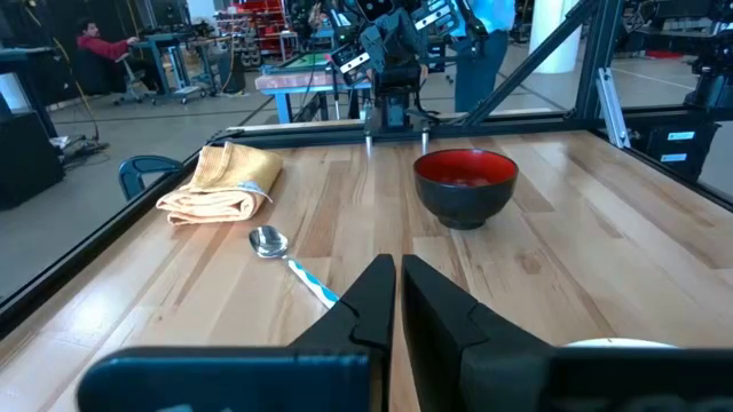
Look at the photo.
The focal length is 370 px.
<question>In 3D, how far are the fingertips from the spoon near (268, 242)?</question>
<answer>32.8 cm</answer>
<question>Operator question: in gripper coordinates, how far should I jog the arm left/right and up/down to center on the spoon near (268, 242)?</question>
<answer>left by 12.4 cm; down by 12.0 cm</answer>
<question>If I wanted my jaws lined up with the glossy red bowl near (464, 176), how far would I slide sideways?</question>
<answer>right by 10.7 cm</answer>
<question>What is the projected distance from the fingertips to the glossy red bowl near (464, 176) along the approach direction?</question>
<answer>35.4 cm</answer>
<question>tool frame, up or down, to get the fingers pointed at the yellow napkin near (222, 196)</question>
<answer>down</answer>
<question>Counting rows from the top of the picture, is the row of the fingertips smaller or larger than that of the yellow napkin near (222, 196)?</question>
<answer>larger</answer>
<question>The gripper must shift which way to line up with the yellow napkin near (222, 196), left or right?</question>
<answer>left</answer>
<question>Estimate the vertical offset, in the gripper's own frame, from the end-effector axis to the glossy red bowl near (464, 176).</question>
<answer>down by 6.5 cm</answer>
